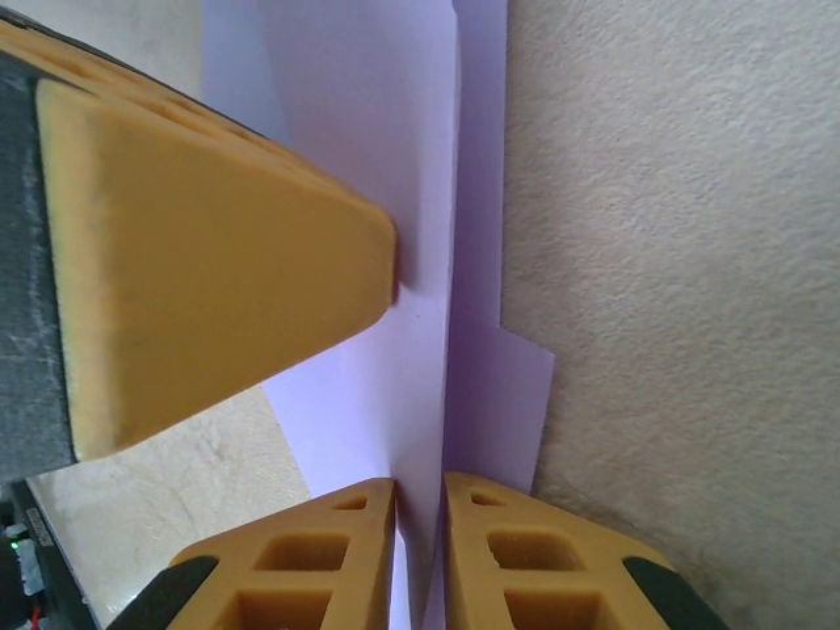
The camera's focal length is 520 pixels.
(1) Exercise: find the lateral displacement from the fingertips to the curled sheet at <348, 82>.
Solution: left: 15 mm
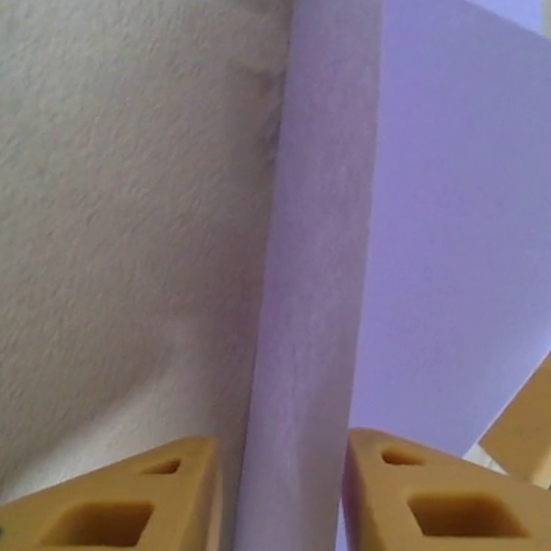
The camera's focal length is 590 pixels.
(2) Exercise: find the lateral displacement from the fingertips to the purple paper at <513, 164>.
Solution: right: 43 mm
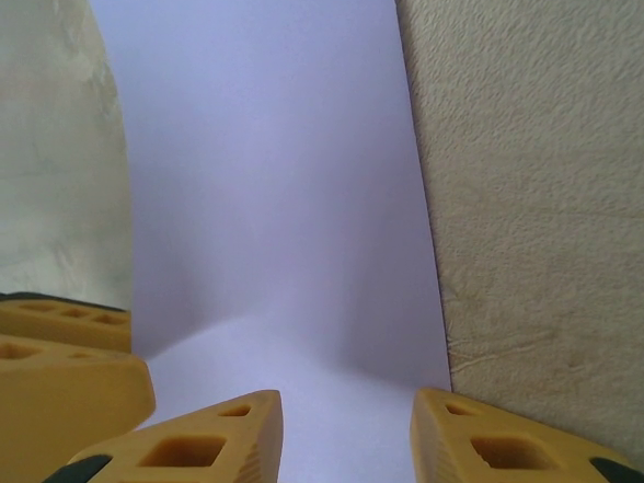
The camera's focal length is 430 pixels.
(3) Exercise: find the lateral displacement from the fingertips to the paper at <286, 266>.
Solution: left: 16 mm
